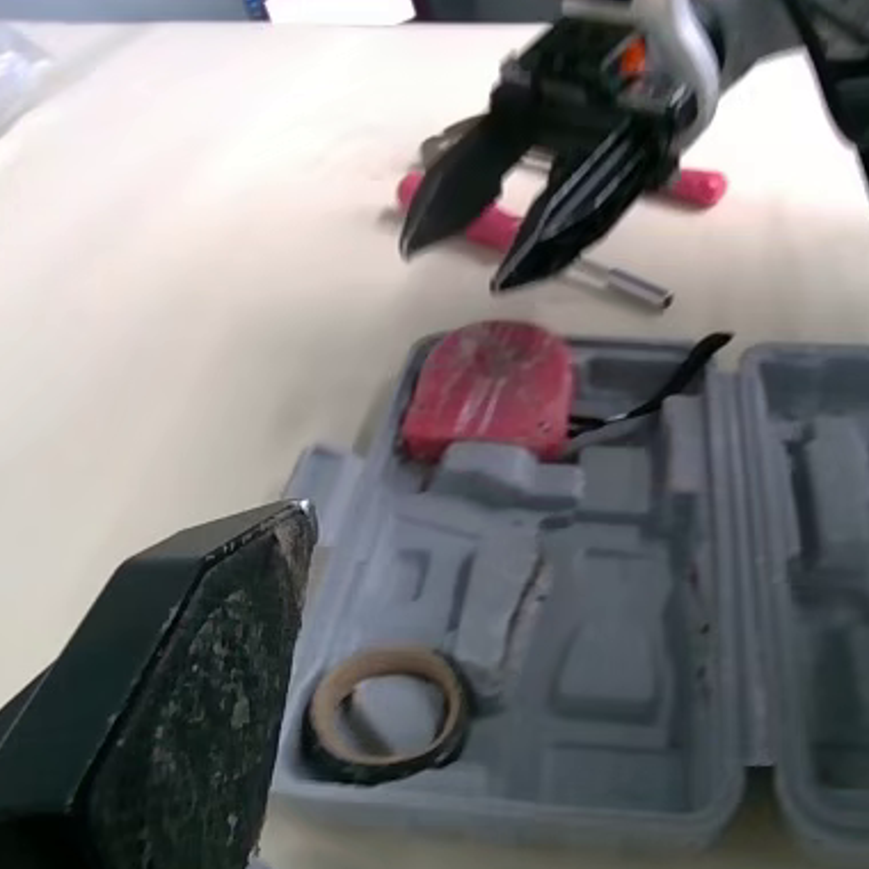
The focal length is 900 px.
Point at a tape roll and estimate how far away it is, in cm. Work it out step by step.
Position in the image: (335, 758)
Edge pixels: (305, 716), (469, 716)
Size in pixels = 469 - 305 = 164 px
Real size: about 4.1 cm
Depth = focal length * real size / size in pixels = 900 * 4.1 / 164 = 22.5 cm
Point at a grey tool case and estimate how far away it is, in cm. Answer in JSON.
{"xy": [675, 609], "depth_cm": 25.4}
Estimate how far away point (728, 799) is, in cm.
20.7
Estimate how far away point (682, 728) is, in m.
0.23
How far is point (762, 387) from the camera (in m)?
0.32
